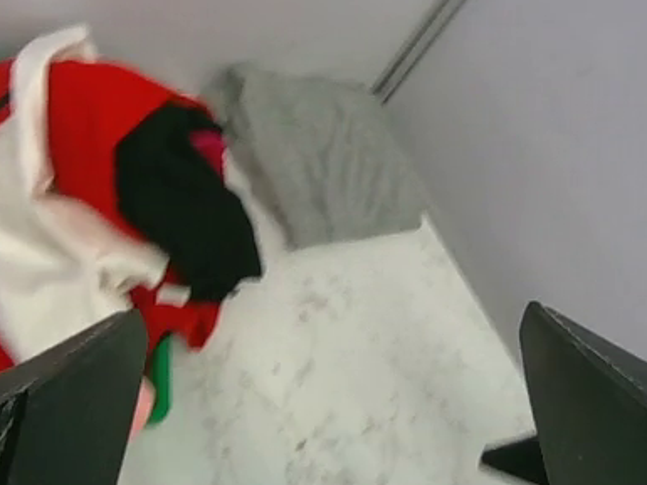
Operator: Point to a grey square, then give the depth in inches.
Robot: (320, 150), 34.0 inches
